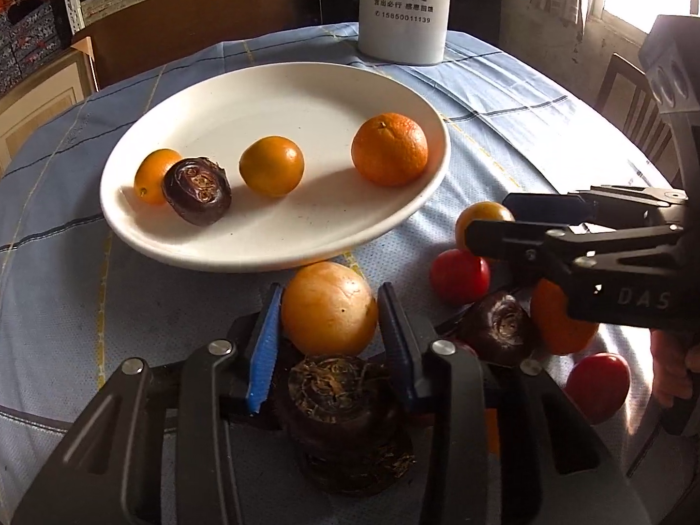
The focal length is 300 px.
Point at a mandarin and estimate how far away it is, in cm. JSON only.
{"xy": [389, 148], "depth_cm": 16.4}
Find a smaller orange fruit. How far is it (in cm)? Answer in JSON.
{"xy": [270, 165], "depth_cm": 16.1}
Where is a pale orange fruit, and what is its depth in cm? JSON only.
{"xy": [329, 309], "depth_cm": 10.3}
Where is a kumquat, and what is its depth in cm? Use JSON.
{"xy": [154, 173], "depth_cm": 16.2}
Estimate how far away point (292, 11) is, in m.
0.910
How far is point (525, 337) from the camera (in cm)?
10.9
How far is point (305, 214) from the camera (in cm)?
17.4
